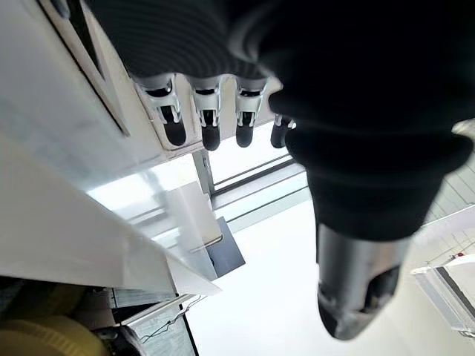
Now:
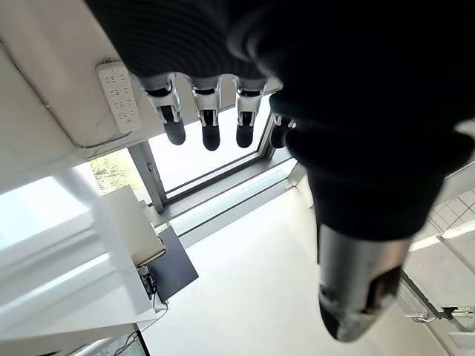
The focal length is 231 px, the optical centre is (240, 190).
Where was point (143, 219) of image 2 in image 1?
[207, 210]
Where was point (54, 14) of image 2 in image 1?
hidden
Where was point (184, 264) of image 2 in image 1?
[233, 250]
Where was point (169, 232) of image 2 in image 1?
[221, 221]
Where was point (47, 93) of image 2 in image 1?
[151, 111]
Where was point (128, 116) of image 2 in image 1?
hidden
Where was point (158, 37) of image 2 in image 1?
on the gripper
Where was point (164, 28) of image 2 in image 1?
on the gripper
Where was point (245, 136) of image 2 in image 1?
on the gripper
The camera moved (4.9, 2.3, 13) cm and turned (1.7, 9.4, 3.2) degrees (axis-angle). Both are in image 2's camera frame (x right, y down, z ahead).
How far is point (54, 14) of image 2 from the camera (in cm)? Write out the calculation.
In image 1: hidden, so can't triangulate
Depth by eye: about 45.8 cm
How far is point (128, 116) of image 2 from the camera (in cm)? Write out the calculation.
In image 1: hidden, so can't triangulate
Depth by eye: about 71.7 cm
